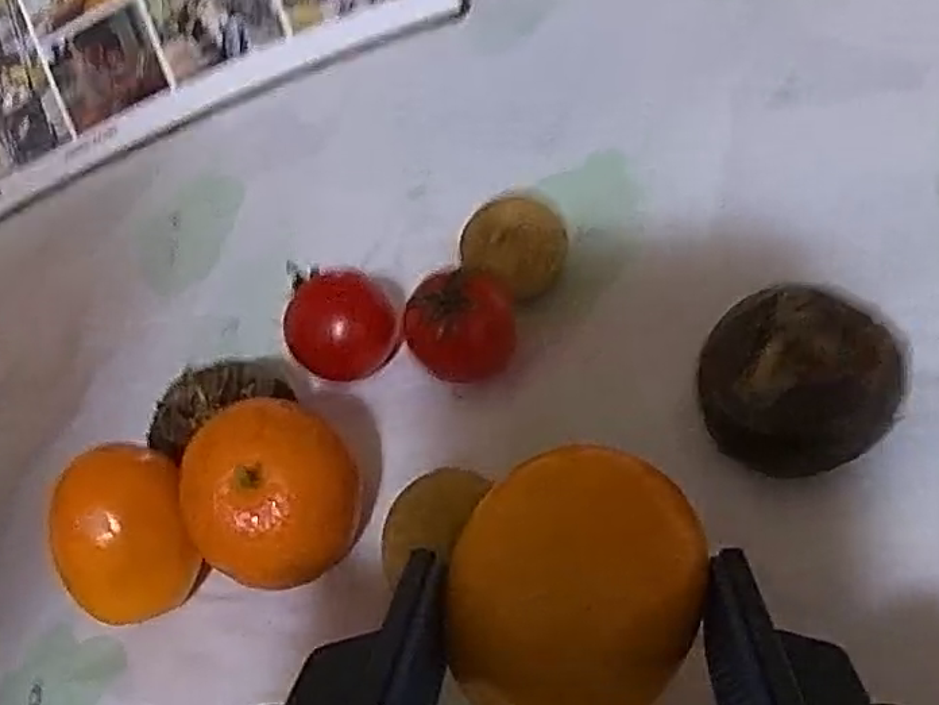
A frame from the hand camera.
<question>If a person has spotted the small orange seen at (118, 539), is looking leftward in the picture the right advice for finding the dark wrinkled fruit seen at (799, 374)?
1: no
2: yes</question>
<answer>1</answer>
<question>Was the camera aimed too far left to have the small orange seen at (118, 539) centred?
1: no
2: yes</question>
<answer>1</answer>
